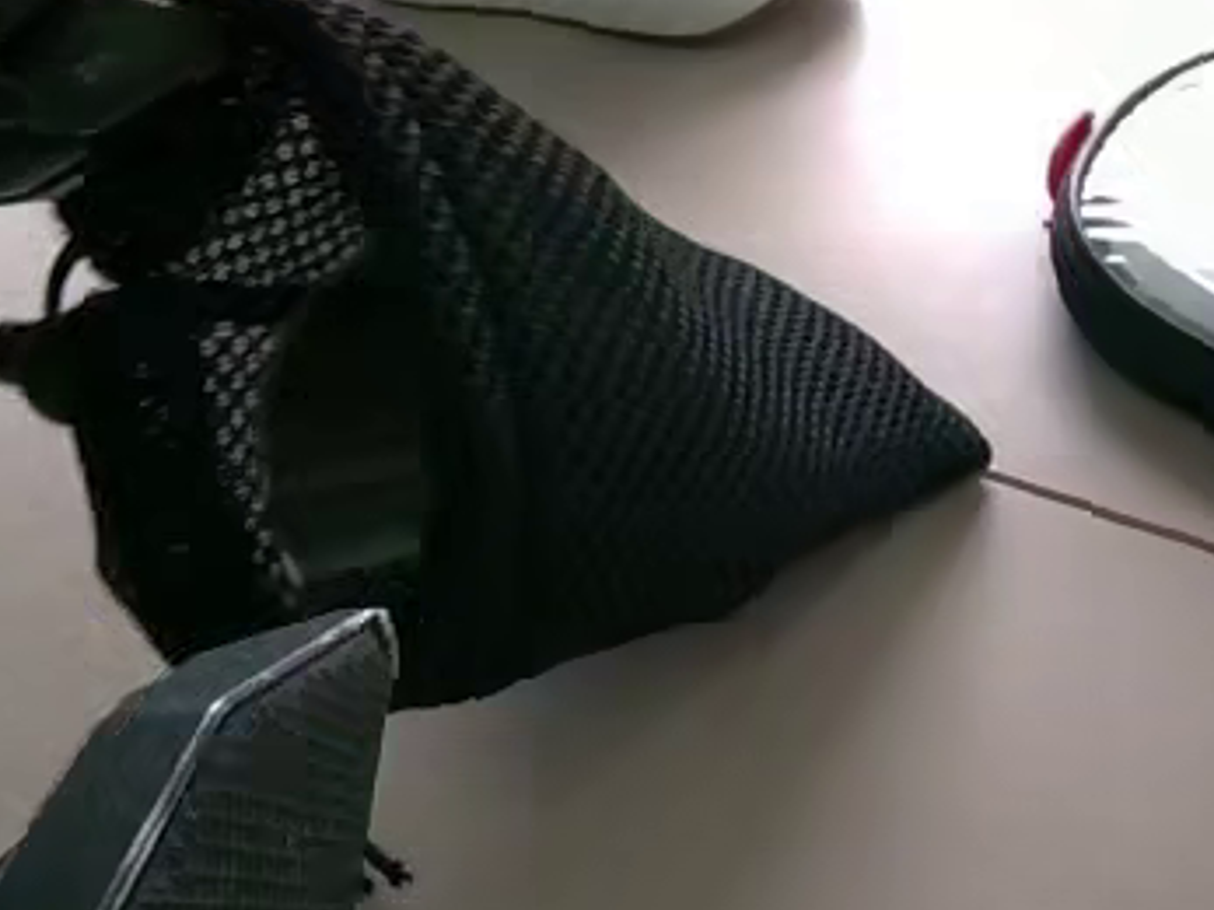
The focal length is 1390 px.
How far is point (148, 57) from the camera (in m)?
0.170
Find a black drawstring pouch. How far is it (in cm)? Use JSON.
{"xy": [393, 285], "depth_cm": 17.1}
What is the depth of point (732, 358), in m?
0.208
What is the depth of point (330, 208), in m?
0.174
